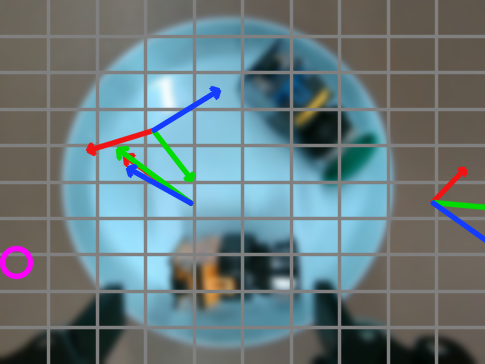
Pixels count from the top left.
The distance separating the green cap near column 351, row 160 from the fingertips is 9.7 cm.
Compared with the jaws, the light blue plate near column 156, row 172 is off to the left.
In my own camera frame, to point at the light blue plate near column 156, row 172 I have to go up.
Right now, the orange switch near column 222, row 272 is 0.8 cm from the gripper tips.
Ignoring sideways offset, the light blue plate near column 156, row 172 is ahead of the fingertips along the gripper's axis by 3.6 cm.
